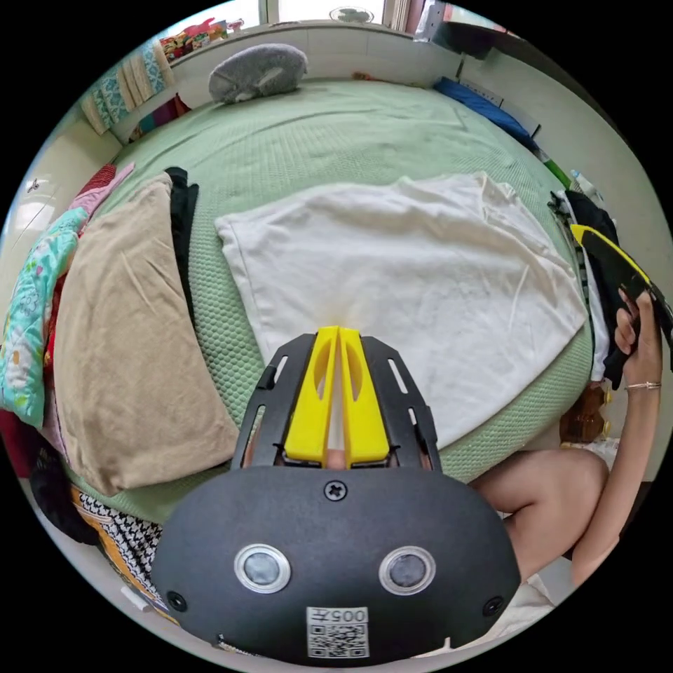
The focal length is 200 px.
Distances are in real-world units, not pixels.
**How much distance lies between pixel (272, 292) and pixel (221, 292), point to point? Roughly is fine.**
0.06 metres

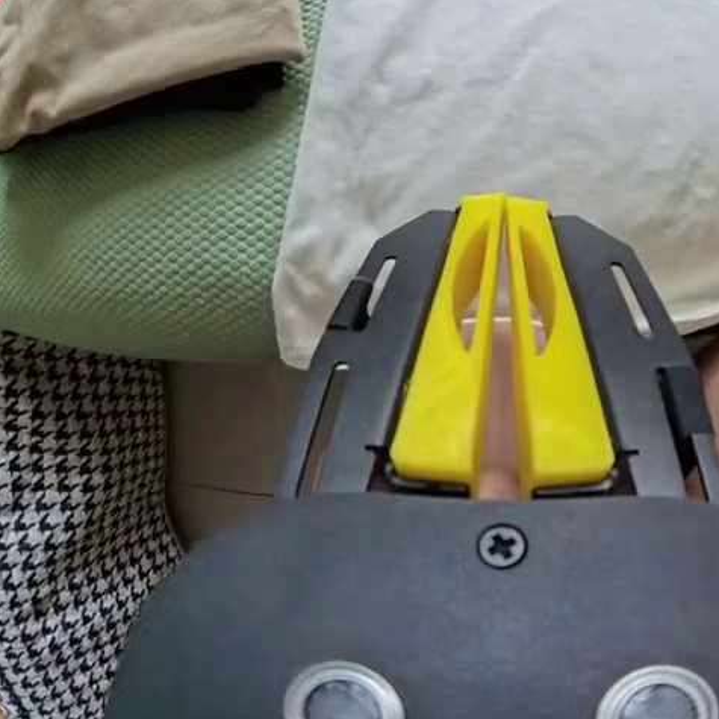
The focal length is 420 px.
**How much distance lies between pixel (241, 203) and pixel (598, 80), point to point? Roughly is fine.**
0.24 metres

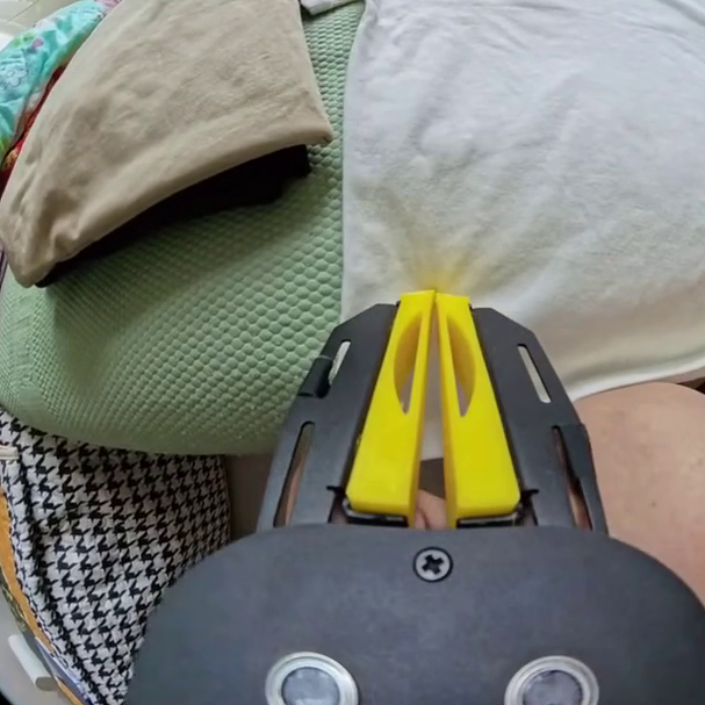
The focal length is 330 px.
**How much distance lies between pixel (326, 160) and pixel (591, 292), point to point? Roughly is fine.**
0.18 metres

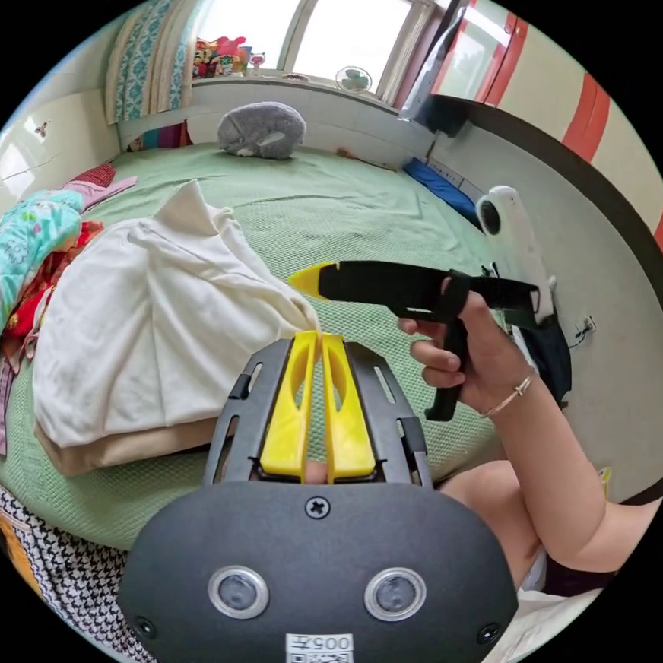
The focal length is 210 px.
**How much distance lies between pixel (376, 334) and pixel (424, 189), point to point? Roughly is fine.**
1.40 metres

